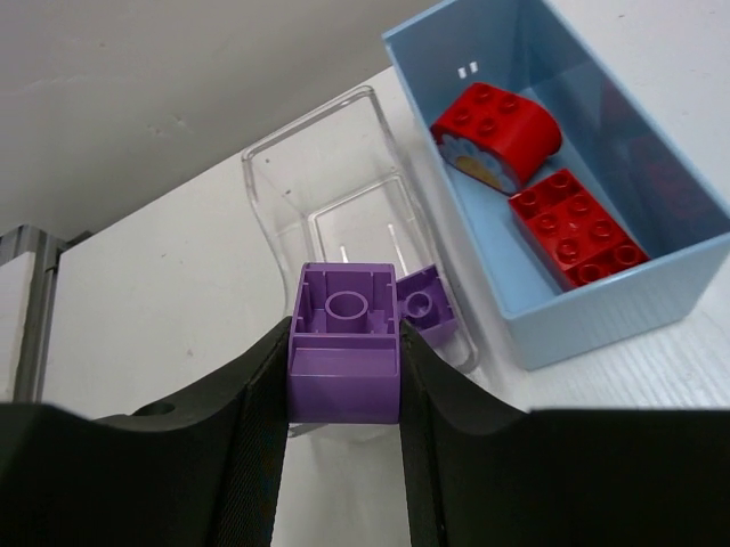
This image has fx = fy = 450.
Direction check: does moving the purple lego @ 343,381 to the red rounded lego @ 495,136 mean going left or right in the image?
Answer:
Right
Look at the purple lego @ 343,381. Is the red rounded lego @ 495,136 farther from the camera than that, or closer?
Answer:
Farther
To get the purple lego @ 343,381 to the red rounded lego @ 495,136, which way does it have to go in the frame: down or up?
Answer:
Up
